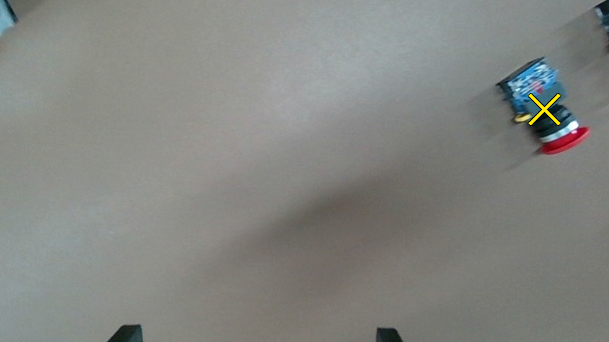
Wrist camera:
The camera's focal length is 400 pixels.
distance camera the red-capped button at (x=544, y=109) 32.9 centimeters
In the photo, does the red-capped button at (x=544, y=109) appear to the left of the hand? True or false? false
